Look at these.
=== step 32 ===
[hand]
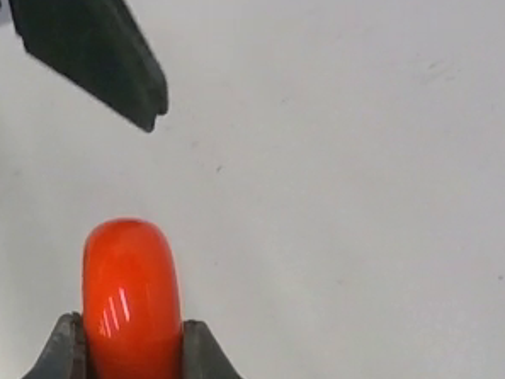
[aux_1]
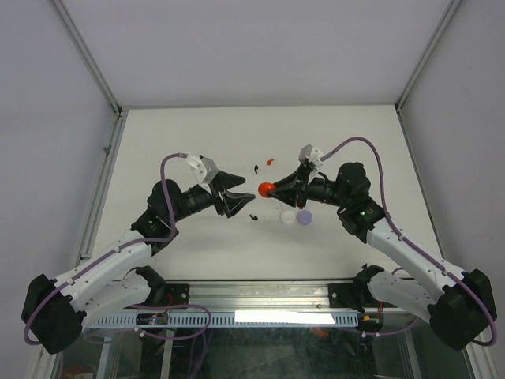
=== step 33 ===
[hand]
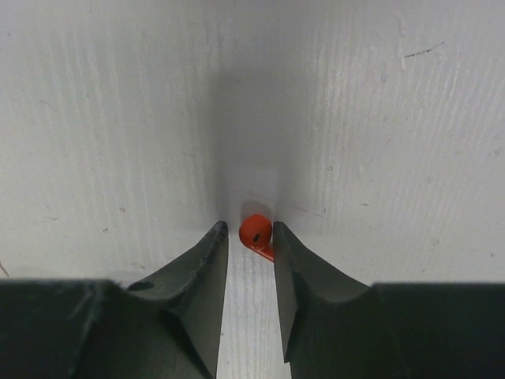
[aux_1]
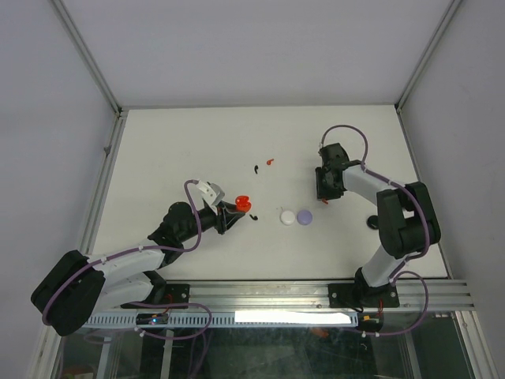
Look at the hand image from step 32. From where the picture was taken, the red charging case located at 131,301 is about 0.126 m away.
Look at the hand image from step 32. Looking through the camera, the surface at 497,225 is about 0.472 m away.
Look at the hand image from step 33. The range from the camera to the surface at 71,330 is 0.031 m.
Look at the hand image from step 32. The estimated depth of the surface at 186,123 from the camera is 0.558 m.
